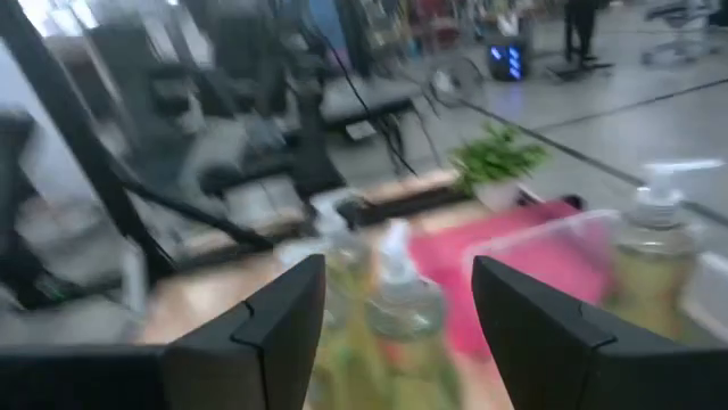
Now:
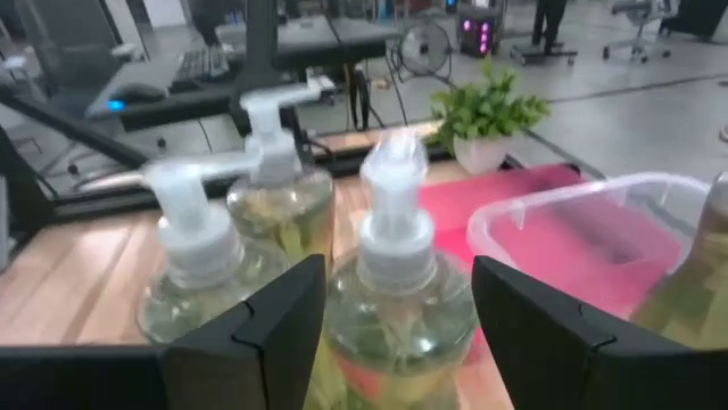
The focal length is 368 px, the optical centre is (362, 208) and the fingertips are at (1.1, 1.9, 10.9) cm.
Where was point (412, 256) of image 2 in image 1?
[406, 284]
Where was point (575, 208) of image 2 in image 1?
[571, 235]
